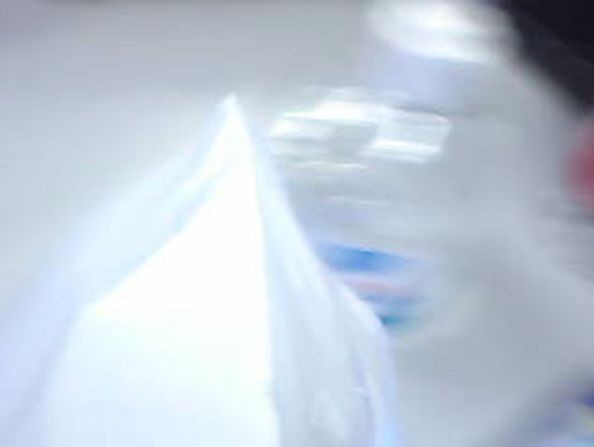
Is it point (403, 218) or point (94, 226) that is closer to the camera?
point (94, 226)

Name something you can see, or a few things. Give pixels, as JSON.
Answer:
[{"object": "tissue", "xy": [161, 427]}]

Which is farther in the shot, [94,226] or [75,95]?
[75,95]

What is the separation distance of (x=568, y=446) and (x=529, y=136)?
20.5 centimetres

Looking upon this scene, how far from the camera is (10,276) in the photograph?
1.060 feet

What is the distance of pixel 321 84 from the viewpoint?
16.39 inches

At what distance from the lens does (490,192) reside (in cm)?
39.3

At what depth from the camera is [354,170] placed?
38.6 centimetres

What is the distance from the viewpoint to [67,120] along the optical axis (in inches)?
14.74

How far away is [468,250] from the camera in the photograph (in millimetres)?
370

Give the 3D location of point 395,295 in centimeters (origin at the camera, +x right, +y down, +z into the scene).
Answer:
(4.1, 3.0, 34.8)

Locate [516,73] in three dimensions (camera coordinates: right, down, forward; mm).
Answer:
(118, -81, 449)

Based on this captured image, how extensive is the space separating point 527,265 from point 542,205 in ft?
0.12

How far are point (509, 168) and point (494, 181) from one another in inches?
0.52

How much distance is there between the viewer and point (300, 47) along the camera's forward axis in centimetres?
43.0

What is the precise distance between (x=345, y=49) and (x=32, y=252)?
19.2cm

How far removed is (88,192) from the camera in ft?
1.16

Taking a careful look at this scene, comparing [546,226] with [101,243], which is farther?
[546,226]
